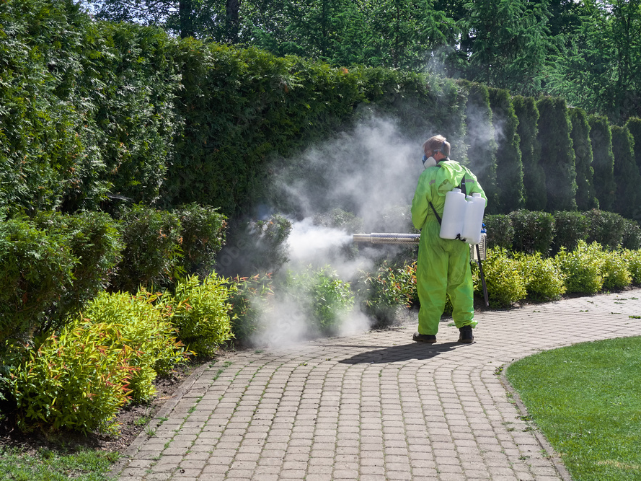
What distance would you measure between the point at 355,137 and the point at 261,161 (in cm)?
171

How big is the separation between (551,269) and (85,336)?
7459 millimetres

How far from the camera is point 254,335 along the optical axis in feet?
21.7

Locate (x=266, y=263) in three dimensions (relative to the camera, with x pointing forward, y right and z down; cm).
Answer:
(710, -57, 24)

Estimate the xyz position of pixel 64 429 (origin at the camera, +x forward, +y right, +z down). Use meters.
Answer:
(3.97, -1.52, 1.12)

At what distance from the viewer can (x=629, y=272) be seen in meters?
11.6

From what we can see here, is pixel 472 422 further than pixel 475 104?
No

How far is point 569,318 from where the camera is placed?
8429 millimetres

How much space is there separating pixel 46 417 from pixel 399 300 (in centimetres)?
484

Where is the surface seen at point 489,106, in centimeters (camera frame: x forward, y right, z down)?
(1126, 281, -224)

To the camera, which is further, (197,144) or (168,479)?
(197,144)

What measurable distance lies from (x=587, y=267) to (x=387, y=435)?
7.44 m

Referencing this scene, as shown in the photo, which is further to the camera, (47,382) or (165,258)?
(165,258)

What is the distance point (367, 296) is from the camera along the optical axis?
7790mm

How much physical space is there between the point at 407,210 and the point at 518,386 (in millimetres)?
4258

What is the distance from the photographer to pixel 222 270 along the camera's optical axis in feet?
24.1

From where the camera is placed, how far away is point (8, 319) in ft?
11.6

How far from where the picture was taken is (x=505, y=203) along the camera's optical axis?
39.9 feet

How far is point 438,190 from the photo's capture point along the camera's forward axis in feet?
22.5

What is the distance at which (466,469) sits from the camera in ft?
12.1

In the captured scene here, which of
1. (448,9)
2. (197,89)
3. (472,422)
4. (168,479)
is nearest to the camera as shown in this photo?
(168,479)

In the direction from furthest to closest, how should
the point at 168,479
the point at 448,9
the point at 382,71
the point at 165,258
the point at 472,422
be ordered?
the point at 448,9 > the point at 382,71 > the point at 165,258 > the point at 472,422 > the point at 168,479

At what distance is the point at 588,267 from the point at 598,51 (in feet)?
36.0
